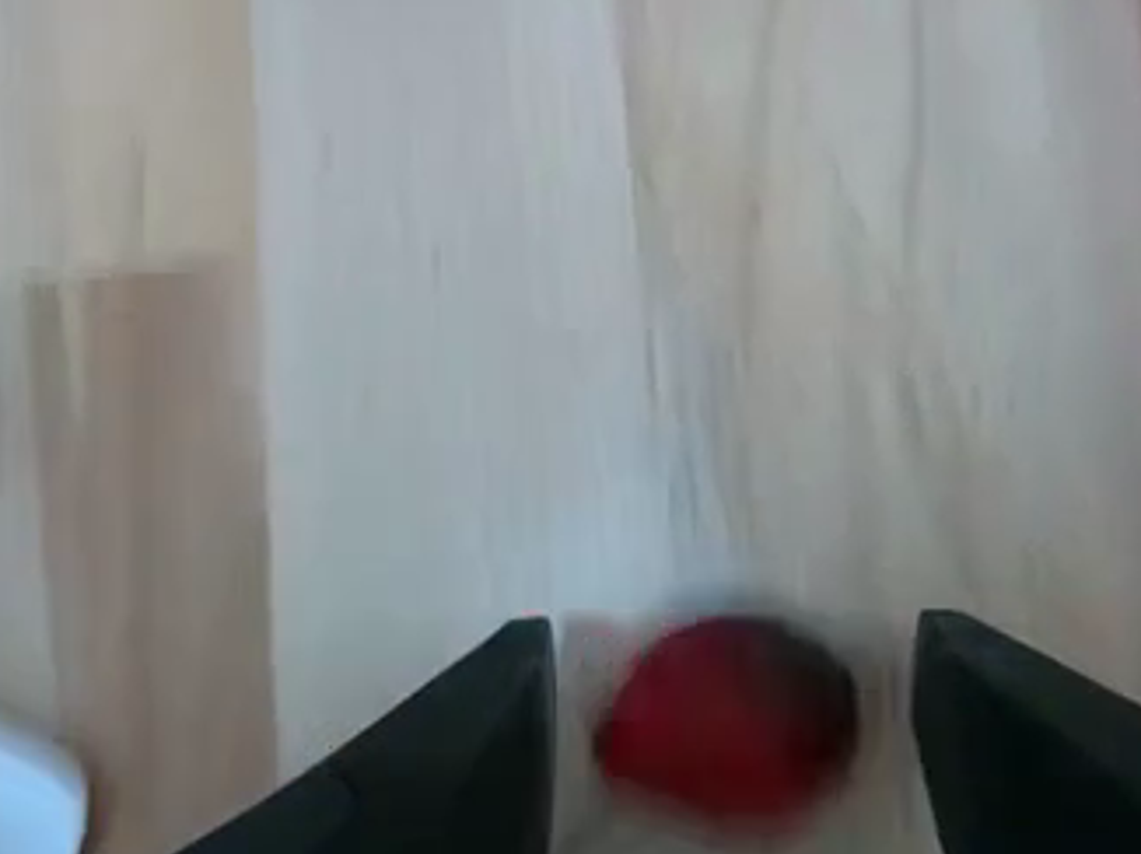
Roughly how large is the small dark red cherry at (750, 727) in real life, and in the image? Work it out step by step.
True size ~ 2.3 cm
Opposite edges: (624, 677), (848, 767)
Size in pixels = sqrt((848 - 624)**2 + (767 - 677)**2) = 241 px
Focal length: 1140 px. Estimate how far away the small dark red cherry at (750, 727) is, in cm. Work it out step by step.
Depth = focal length * true size / size in pixels = 1140 * 2.3 / 241 = 10.9 cm
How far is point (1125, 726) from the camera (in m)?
0.08
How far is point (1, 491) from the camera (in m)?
0.13
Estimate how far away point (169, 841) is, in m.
0.12
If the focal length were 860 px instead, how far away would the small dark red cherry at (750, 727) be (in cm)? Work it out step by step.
Depth = focal length * true size / size in pixels = 860 * 2.3 / 241 = 8.2 cm
